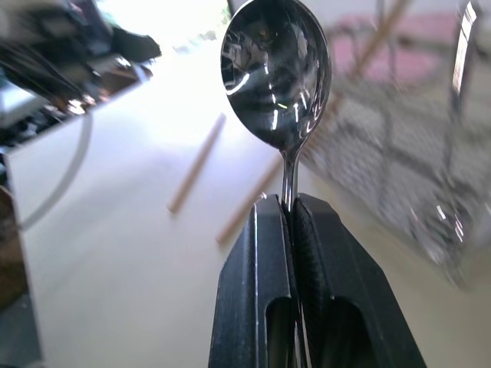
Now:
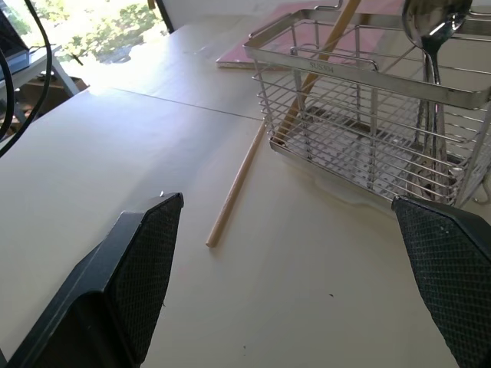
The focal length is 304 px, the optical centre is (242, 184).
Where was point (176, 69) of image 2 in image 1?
hidden
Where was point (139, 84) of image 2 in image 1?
[194, 80]
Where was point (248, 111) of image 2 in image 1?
hidden
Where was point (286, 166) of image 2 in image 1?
[308, 179]
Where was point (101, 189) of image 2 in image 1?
[139, 173]
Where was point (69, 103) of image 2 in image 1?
[131, 91]
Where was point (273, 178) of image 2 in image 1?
hidden
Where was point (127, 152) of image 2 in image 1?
[169, 143]
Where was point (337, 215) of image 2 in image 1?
hidden
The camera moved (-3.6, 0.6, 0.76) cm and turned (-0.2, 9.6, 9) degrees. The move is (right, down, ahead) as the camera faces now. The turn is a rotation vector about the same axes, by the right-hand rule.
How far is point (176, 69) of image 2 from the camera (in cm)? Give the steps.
Same point in image 1: hidden, so can't triangulate
Estimated depth ≈ 67.7 cm
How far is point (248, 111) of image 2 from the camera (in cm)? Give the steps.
Same point in image 1: hidden, so can't triangulate
Estimated depth ≈ 45.9 cm
